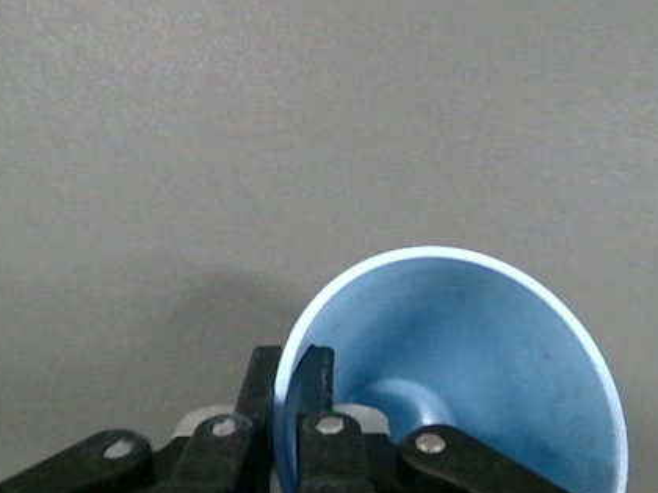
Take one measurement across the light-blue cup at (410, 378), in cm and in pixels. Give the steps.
Real size ≈ 7.7 cm
Edges: (278, 375), (615, 384)
Size in the image = √((615 − 278)² + (384 − 375)²) = 337 px
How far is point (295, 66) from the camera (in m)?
0.256
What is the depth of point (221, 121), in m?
0.254
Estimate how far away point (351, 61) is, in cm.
25.8
